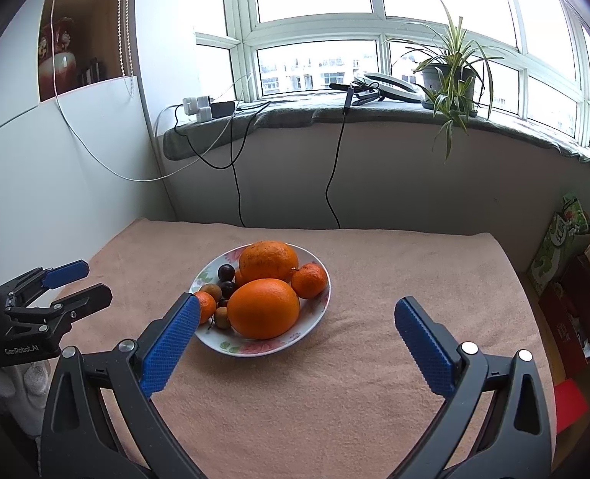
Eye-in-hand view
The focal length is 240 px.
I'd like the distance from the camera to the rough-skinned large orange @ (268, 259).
Approx. 10.2 inches.

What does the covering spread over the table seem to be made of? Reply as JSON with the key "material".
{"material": "fabric"}

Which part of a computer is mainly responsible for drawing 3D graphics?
The graphics card (GPU)

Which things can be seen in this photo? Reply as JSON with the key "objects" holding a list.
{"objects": ["plate", "fruit", "robot grippers", "table", "potted plant", "window", "cables"]}

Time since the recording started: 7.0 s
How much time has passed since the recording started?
7.0 s

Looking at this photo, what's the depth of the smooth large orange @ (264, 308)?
Approx. 8.5 inches.

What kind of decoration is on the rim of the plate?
The rim has a pink and green floral pattern.

